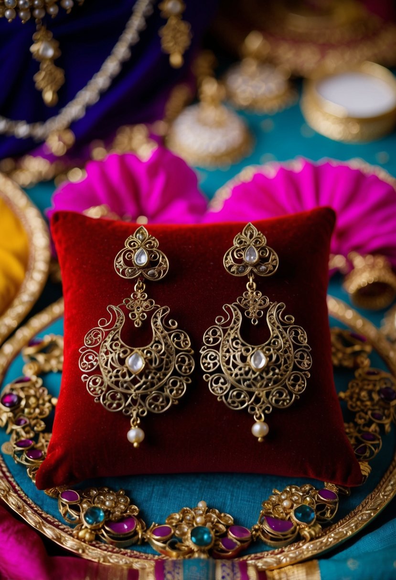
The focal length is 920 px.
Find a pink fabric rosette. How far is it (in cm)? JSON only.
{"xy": [136, 190], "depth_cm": 43.6}
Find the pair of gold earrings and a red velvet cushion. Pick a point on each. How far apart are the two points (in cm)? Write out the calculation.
Pair of gold earrings: at (175, 350), depth ≈ 33.8 cm
Red velvet cushion: at (194, 313), depth ≈ 34.4 cm
Offset in the image plane ≈ 1.5 cm
Depth offset = 34.4 − 33.8 = 0.6 cm
Total distance = √(offset in the image plane² + depth offset²) = √(1.5² + 0.6²) = 1.6 cm
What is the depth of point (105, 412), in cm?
33.2
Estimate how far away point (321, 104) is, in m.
0.525
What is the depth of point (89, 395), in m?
0.333
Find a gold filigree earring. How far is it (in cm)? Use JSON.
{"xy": [138, 364], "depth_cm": 33.0}
